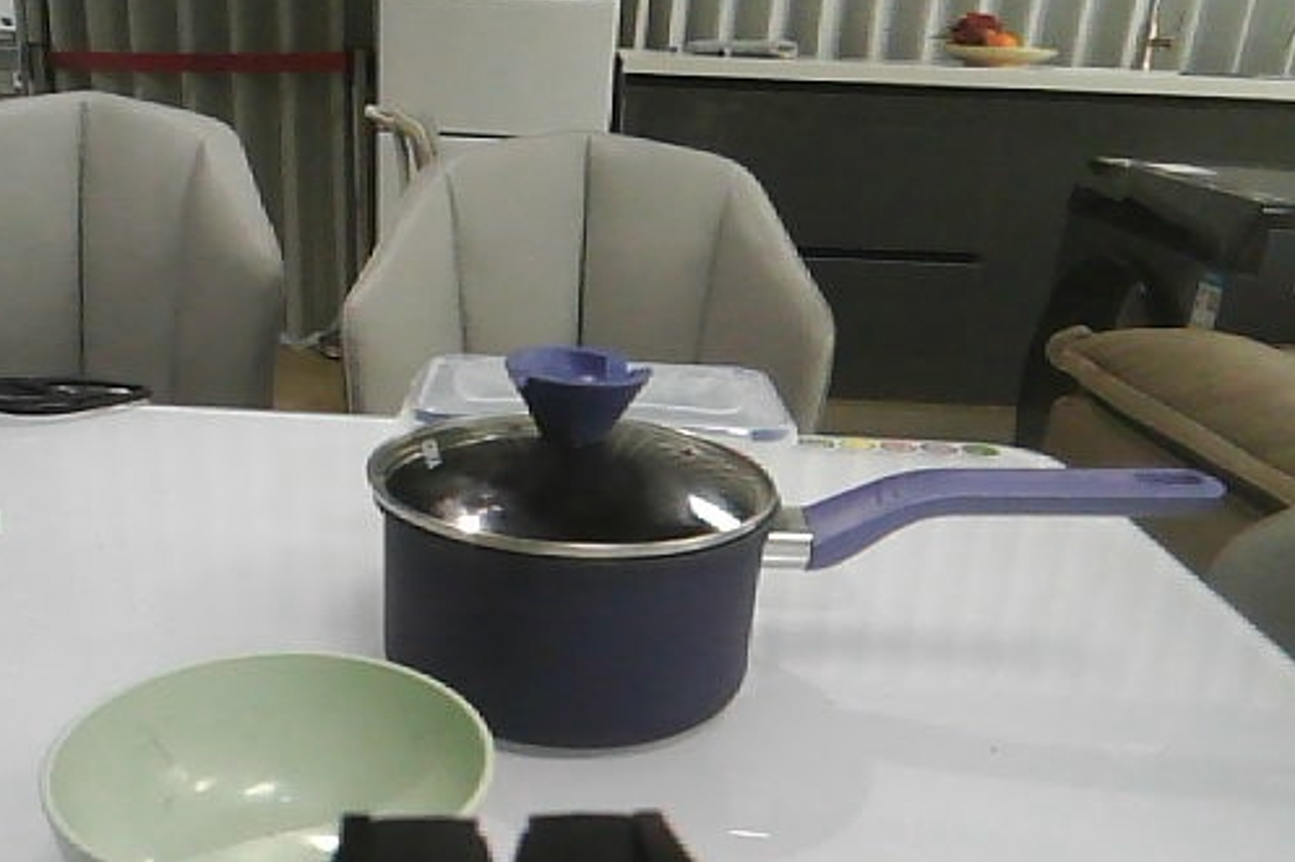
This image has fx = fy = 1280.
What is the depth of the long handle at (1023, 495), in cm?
52.5
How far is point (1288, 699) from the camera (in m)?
0.581
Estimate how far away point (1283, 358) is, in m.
1.404
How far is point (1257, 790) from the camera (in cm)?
51.0
